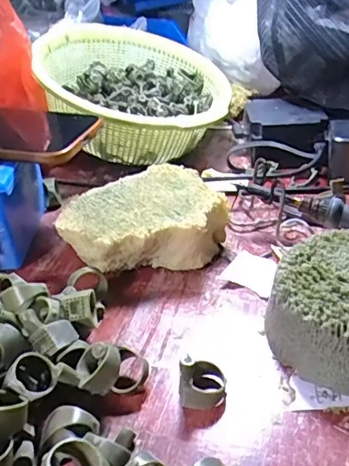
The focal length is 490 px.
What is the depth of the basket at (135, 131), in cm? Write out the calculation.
Edges: (32, 67), (228, 113)
Actual span ≈ 21.1 cm
Apparent span = √((228 - 32)² + (113 - 67)²) = 201 px
Depth = focal length × actual span / apparent span = 490 × 21.1 / 201 = 51.4 cm
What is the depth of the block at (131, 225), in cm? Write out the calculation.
Edges: (53, 224), (228, 217)
Actual span ≈ 13.6 cm
Apparent span = √((228 - 53)² + (224 - 217)²) = 175 px
Depth = focal length × actual span / apparent span = 490 × 13.6 / 175 = 38.1 cm
